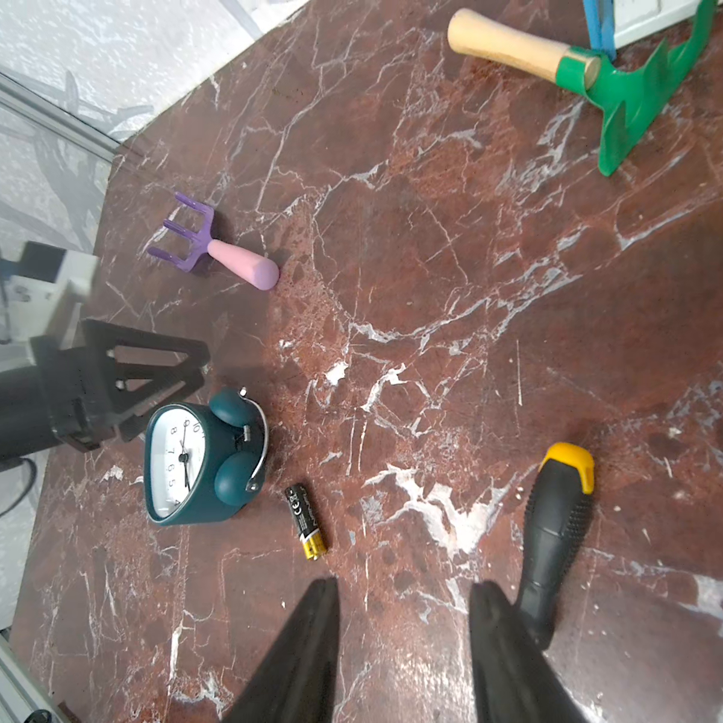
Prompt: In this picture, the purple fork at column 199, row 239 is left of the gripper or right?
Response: Left.

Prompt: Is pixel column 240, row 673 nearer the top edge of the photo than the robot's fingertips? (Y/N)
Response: N.

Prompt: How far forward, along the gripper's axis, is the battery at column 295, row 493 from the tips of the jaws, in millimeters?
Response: 156 mm.

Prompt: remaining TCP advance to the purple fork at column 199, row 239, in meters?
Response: 0.379 m.

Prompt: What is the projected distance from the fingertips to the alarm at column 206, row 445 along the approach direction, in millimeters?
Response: 172 mm.

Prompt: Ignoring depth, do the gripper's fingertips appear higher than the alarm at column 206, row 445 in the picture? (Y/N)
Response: N.

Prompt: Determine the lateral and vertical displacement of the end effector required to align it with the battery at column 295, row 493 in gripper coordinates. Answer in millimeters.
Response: 76 mm left, then 117 mm down.

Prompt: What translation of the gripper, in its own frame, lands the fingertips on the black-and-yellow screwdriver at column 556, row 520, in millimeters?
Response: 68 mm right, then 51 mm down, then 70 mm forward.

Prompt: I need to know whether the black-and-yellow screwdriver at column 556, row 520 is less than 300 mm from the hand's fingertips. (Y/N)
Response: Y.

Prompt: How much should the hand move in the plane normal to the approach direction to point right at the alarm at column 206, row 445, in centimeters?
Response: 14.0 cm left, then 9.1 cm down.

